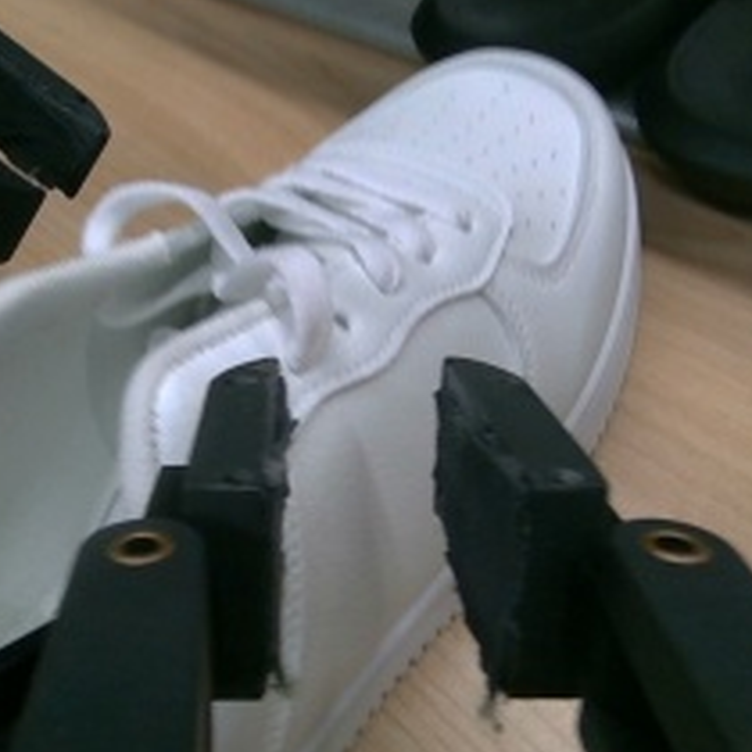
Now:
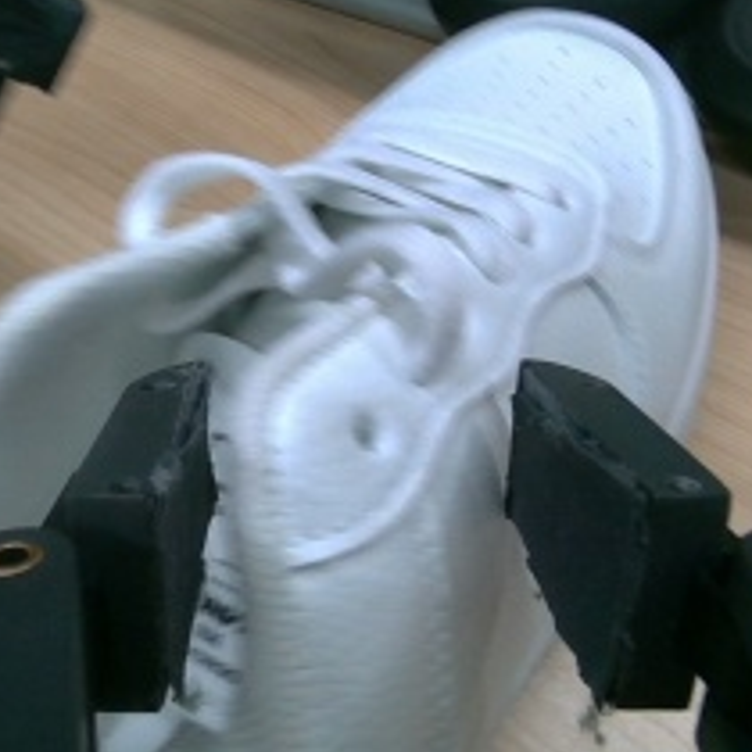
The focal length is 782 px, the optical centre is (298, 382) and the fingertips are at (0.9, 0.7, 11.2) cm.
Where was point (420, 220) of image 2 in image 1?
[336, 239]
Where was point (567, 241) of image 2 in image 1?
[463, 260]
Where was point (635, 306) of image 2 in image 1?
[527, 317]
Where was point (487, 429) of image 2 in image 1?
[358, 416]
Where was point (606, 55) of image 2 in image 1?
[544, 94]
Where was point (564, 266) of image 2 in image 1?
[455, 281]
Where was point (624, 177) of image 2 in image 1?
[538, 204]
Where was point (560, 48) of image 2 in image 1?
[503, 86]
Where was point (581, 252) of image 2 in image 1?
[476, 269]
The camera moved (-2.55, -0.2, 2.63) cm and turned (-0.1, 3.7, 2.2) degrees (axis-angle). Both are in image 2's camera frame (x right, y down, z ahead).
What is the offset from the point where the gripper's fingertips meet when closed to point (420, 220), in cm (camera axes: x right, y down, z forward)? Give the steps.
In image 1: (336, 239)
Lens distortion: small
Corrected for the turn = (336, 239) rotated by (0.1, -3.7, -2.2) degrees = (280, 237)
Parallax in x = 280 - 420 = -140 px
Pixels from centre = 280 - 298 = -18 px
Depth = (focal length × move right - pixels from centre × move ahead) / parallax = (782 × (-2.55) - (-18) × 2.63) / (-140) = (-1994.1 - (-47.34)) / (-140) = -1946.76 / (-140) = 13.9 cm
Right of the camera = (x - centre x) × depth / focal length = (420 - 298) × 13.9 / 782 = 2.2 cm
Down from the camera = (y - centre y) × depth / focal length = (220 - 382) × 13.9 / 782 = -2.9 cm
From the fingertips = (right, down, depth) - fingertips = (2.2, -2.9, 13.9) - (0.9, 0.7, 11.2) = (1.3, -3.6, 2.7) cm
Between the fingers? no
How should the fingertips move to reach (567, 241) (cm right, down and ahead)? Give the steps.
In image 1: (463, 260)
Lens distortion: small
Corrected for the turn = (463, 260) rotated by (0.1, -3.7, -2.2) degrees = (406, 255)
Parallax in x = 406 - 567 = -161 px
Pixels from centre = 406 - 298 = 108 px
Depth = (focal length × move right - pixels from centre × move ahead) / parallax = (782 × (-2.55) - 108 × 2.63) / (-161) = (-1994.1 - 284.04) / (-161) = -2278.14 / (-161) = 14.1 cm
Right of the camera = (x - centre x) × depth / focal length = (567 - 298) × 14.1 / 782 = 4.9 cm
Down from the camera = (y - centre y) × depth / focal length = (241 - 382) × 14.1 / 782 = -2.5 cm
From the fingertips = (right, down, depth) - fingertips = (4.9, -2.5, 14.1) - (0.9, 0.7, 11.2) = (4.0, -3.2, 2.9) cm
Between the fingers? no
